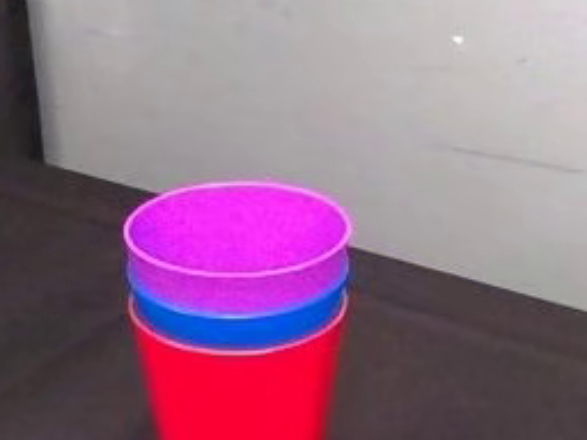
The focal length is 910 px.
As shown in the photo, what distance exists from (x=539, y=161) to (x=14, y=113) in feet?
1.68

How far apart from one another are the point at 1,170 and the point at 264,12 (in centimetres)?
31.1

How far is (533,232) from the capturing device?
0.73 m

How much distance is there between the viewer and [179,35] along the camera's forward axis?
85.7 centimetres

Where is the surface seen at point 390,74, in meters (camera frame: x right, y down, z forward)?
(0.080, -0.118, 0.756)

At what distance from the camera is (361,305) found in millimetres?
424

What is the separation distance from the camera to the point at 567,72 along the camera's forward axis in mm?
681

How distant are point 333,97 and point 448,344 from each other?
431 millimetres

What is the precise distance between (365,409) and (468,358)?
5.8 centimetres

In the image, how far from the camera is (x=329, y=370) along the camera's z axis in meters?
0.26

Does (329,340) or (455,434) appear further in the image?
(455,434)

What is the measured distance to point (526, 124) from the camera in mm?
710

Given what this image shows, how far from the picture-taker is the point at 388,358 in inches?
15.07

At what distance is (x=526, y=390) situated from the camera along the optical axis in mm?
362

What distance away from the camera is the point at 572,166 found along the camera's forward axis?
701mm

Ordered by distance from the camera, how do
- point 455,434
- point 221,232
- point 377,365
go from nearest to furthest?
point 221,232 < point 455,434 < point 377,365

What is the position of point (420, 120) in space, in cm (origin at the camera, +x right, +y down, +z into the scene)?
(10.4, -8.1, 75.6)

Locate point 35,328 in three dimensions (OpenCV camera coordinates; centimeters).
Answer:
(-11.6, 4.9, 40.1)

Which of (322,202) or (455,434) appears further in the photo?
(455,434)

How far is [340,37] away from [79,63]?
30.6 cm

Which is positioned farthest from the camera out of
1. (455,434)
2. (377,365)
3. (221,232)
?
(377,365)

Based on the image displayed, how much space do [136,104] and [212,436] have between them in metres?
0.69

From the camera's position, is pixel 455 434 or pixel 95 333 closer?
pixel 455 434
